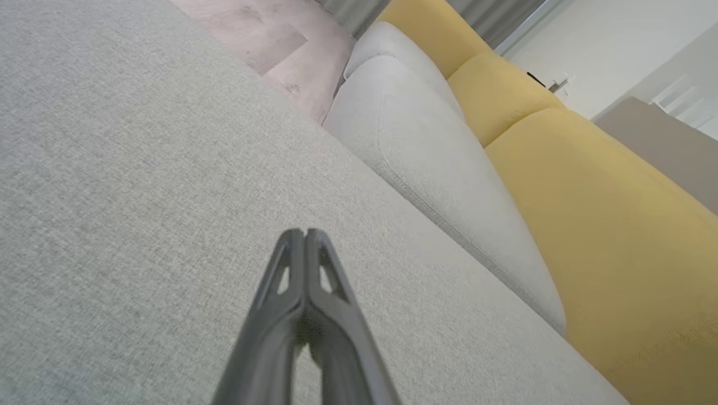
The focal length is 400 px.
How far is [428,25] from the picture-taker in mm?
2644

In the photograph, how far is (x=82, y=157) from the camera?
0.173m

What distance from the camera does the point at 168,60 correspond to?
288 mm

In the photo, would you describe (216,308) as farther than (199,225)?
No

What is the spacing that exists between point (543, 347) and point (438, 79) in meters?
1.765

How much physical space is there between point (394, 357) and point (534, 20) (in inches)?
140.88

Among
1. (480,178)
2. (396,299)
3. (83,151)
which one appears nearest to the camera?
(83,151)

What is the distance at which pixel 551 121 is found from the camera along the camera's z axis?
4.965 feet

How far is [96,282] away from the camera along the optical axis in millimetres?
143

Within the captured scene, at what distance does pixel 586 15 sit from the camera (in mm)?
2601

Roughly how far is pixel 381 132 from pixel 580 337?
0.571 m

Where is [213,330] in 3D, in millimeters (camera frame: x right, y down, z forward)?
(-64, 57, 168)

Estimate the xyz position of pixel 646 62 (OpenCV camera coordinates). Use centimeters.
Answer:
(121.9, -59.6, 184.6)

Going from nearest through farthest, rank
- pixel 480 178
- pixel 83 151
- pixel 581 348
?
pixel 83 151
pixel 581 348
pixel 480 178

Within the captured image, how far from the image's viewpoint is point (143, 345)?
143 mm

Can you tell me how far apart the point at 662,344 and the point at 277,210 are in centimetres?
80.4

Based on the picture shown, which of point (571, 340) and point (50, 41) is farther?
point (571, 340)

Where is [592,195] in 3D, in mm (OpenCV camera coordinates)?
(595, -16, 1104)

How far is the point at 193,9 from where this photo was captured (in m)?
1.369

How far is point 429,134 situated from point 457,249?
45.7 centimetres

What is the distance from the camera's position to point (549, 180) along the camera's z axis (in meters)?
1.277

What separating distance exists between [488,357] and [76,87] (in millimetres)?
344

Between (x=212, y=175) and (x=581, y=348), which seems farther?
(x=581, y=348)
